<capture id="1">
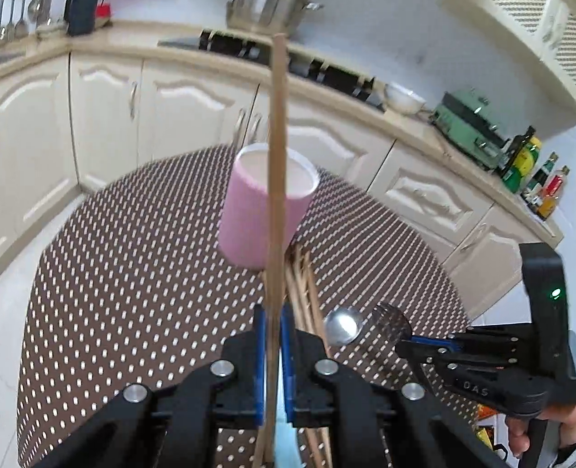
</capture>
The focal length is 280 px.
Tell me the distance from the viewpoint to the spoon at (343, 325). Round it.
0.27 m

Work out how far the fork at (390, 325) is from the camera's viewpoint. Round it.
0.30 m

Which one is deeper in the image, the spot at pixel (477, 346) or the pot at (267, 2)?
the pot at (267, 2)

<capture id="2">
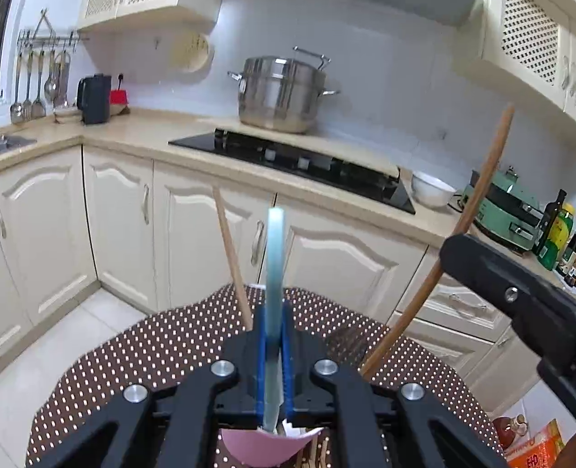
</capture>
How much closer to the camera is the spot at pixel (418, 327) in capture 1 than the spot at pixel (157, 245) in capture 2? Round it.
0.58 m

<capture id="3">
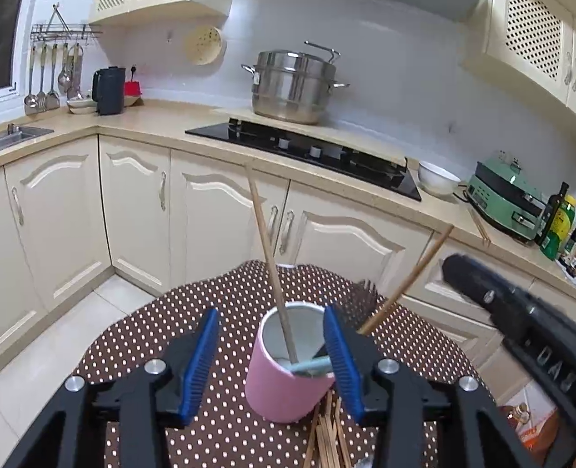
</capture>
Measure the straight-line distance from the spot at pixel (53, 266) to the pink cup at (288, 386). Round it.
1.13 m

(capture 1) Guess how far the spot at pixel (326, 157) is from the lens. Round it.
0.79 m

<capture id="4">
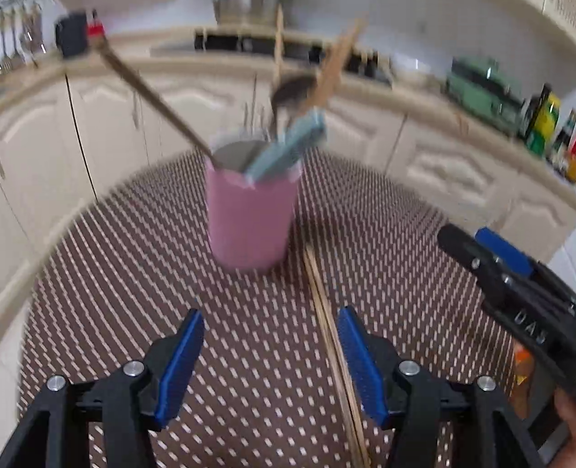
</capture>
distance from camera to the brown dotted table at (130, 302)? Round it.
0.22 m

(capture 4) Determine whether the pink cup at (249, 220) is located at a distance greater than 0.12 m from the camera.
yes

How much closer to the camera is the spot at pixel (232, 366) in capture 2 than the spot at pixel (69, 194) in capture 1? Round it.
0.96 m

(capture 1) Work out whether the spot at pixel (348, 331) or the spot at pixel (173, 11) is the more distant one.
the spot at pixel (173, 11)

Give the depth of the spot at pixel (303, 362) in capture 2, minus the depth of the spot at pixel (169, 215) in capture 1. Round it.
-0.23 m

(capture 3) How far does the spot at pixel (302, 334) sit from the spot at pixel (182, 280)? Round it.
0.92 m

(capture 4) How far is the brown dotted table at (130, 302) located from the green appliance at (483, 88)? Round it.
0.98 m

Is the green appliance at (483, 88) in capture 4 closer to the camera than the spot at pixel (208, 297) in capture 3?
no

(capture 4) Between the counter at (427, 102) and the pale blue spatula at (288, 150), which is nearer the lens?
the pale blue spatula

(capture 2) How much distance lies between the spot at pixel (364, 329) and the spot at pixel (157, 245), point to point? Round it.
0.76 m

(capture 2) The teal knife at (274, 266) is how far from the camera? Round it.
0.09 m

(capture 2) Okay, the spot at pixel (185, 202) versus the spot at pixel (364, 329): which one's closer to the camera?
the spot at pixel (364, 329)

